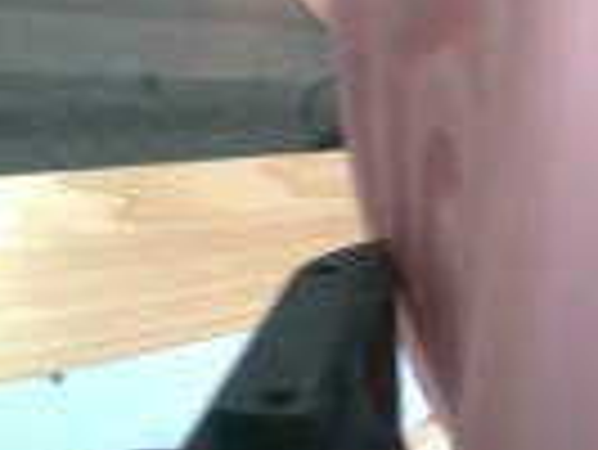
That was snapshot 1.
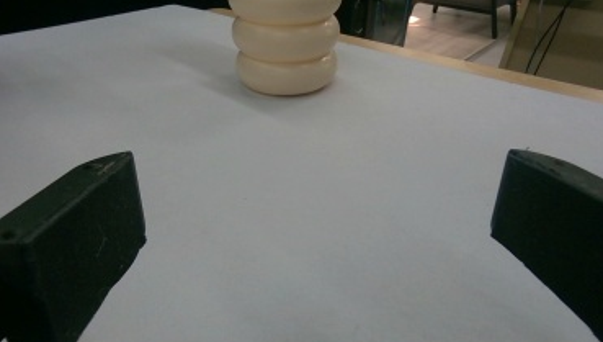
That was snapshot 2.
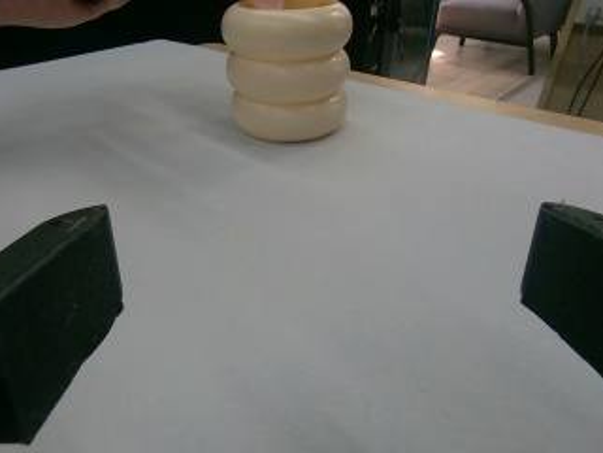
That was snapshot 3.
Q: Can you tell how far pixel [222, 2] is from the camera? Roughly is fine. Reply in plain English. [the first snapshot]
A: Pixel [222, 2] lies at roughly 77 inches from the camera.
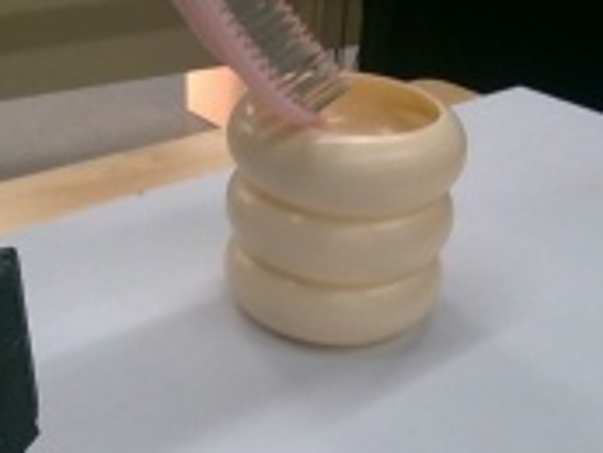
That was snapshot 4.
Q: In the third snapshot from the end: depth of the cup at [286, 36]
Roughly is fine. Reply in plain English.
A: The cup at [286, 36] appears at a camera distance of 12 inches.
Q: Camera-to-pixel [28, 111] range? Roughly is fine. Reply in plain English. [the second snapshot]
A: Pixel [28, 111] lies at roughly 12 inches from the camera.
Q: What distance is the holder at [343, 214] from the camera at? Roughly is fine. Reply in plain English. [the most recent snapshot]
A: The range from the camera to the holder at [343, 214] is 12 inches.
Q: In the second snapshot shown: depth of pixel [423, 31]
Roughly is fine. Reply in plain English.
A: The depth of pixel [423, 31] is 125 inches.
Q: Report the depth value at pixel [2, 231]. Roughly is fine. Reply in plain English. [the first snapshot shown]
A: The range from the camera to pixel [2, 231] is 13 inches.
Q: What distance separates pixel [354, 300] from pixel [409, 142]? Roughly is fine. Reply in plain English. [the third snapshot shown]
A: Measured in 3D, the distance from pixel [354, 300] to pixel [409, 142] is 8 inches.
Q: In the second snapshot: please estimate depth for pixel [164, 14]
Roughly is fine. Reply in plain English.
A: From the lens, pixel [164, 14] is about 25 inches away.
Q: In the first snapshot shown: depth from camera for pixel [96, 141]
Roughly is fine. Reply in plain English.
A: Seen from the camera, pixel [96, 141] lies at a depth of 60 inches.
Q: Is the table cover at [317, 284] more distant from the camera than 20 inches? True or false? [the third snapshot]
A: False.
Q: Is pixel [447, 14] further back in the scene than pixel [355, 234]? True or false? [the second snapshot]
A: True.
